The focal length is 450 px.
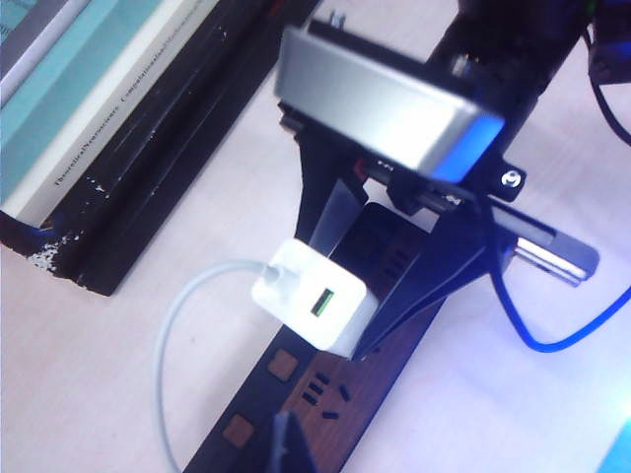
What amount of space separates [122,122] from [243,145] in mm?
79

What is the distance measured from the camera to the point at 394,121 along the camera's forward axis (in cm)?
13.2

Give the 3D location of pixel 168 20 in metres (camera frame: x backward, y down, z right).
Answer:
(-0.267, -0.129, -0.092)

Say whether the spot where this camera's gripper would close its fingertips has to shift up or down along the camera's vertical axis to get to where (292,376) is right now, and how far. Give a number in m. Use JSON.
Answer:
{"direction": "down", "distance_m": 0.039}

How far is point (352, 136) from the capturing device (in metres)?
0.141

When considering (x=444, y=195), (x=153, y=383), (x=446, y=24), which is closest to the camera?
(x=444, y=195)

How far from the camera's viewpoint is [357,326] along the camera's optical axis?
0.188 m

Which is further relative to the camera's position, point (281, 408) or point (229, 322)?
point (229, 322)

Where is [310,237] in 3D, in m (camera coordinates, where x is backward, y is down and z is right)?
(-0.217, 0.000, -0.007)

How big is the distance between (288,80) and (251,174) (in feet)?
0.567

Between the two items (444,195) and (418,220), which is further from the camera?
(418,220)

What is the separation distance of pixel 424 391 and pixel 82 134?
0.250 metres

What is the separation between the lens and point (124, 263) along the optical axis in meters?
0.294

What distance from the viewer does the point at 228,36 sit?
0.958 ft

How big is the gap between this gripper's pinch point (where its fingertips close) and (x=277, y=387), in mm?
158

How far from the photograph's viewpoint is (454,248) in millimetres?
184

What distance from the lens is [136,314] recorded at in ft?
0.975

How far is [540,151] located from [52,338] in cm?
34.7

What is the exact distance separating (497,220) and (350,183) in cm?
7.6

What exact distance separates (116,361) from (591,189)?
0.326 meters

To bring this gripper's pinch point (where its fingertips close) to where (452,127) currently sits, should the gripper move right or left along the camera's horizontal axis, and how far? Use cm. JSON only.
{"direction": "right", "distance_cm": 4.5}

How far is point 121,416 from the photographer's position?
0.927ft

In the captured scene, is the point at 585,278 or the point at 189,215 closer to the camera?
the point at 585,278

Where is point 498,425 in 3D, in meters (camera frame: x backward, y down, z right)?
(-0.263, 0.110, 0.102)

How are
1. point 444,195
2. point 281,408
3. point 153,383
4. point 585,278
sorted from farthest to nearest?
1. point 153,383
2. point 281,408
3. point 444,195
4. point 585,278

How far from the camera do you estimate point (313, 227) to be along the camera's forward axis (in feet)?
0.711

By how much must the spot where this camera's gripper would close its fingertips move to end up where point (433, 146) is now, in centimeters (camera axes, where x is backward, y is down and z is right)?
(-3.5, -6.4, 4.1)
